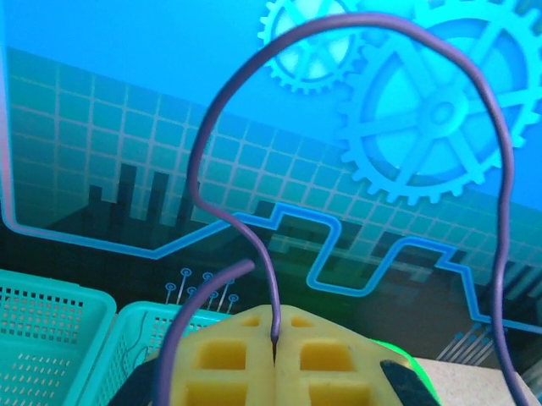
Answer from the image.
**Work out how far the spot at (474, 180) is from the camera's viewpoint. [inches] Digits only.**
19.8

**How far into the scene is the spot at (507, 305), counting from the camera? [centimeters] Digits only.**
66.4

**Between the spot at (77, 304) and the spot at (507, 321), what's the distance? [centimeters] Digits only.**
81.9

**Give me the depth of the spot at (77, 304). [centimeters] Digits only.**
47.3

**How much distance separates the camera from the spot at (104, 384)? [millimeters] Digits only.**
397

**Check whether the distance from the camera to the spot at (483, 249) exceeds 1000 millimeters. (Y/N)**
N

